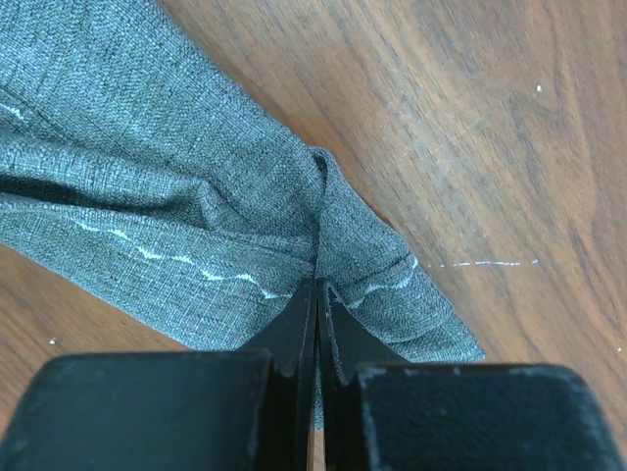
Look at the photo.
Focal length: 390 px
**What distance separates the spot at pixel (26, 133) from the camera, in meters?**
approx. 0.131 meters

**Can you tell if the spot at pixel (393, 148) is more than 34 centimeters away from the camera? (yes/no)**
no

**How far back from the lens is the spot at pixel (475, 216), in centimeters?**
approx. 15.0 centimeters

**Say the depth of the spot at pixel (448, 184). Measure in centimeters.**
approx. 14.6 centimeters

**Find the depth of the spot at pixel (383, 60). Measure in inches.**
approx. 5.1 inches

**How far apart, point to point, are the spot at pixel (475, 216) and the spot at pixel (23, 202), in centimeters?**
approx. 16.0 centimeters

